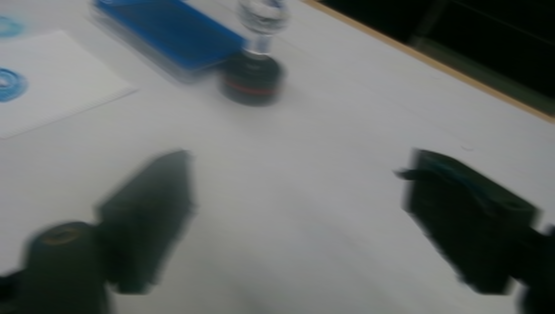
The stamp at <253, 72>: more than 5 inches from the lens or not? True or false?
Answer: True.
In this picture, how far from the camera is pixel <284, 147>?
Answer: 8.4 inches.
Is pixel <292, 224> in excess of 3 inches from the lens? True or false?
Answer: True.
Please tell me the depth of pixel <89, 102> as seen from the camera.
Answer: 7.8 inches.
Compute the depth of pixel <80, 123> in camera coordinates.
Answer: 7.2 inches.
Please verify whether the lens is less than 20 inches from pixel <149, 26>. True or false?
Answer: True.
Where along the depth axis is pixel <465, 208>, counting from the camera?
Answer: 2.9 inches.
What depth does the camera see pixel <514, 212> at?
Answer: 2.5 inches.
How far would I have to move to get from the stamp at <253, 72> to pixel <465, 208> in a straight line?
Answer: 7.3 inches.
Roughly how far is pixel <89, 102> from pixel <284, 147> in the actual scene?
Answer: 5.6 inches.
